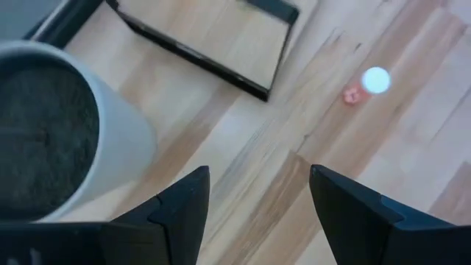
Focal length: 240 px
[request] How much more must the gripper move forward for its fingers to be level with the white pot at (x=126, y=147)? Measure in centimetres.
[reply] Roughly 8.5 centimetres ahead of the tips.
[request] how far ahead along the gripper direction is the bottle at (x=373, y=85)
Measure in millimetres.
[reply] 140 millimetres or so.
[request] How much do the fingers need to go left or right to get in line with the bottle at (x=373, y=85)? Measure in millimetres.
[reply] Approximately 123 millimetres to the right.
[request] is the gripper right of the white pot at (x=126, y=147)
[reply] Yes
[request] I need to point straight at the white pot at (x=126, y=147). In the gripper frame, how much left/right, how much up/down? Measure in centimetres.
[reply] Move 10.3 centimetres to the left and 2.2 centimetres down.
